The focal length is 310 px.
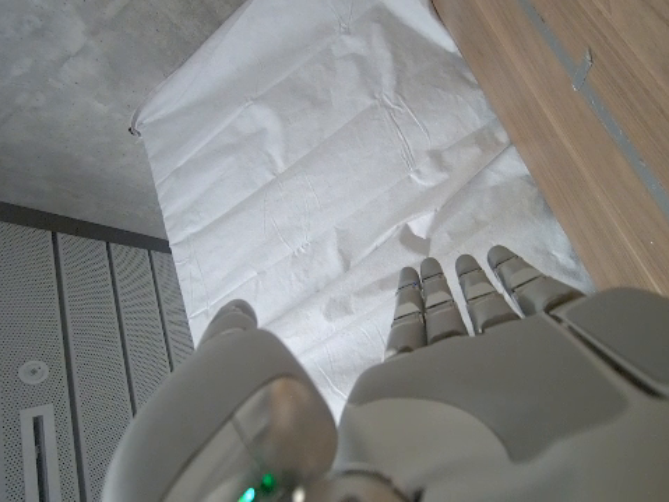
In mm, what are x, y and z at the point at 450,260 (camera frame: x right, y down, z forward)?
(234, 19, 600)

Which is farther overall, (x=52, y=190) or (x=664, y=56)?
(x=52, y=190)

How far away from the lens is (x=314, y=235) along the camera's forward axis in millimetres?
749

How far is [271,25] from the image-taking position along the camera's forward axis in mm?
877

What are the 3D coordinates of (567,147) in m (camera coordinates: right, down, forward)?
(0.315, -0.128, 0.396)

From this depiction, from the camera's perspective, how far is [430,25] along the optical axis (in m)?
0.705

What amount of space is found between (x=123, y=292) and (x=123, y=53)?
92.6cm

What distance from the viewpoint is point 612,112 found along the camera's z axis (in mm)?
289

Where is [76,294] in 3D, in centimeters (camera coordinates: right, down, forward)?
(-101.5, 16.2, 132.3)

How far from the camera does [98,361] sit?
1.277 meters

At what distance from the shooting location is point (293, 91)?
83.6 centimetres

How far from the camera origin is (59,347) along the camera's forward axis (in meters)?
1.200

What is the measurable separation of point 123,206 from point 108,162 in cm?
26.7

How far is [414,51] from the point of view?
2.345 feet

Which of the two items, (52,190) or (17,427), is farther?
(52,190)

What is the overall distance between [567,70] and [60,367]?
1590mm

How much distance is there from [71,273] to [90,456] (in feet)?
2.113

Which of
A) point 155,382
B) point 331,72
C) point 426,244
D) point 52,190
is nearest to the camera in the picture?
point 426,244

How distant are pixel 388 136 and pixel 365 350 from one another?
0.437 metres

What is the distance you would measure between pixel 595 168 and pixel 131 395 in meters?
1.613

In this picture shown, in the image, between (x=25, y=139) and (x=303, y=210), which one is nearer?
(x=303, y=210)

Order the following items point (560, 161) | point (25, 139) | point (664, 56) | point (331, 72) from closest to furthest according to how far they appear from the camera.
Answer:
point (664, 56), point (560, 161), point (331, 72), point (25, 139)

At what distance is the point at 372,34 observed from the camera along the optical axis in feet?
2.512
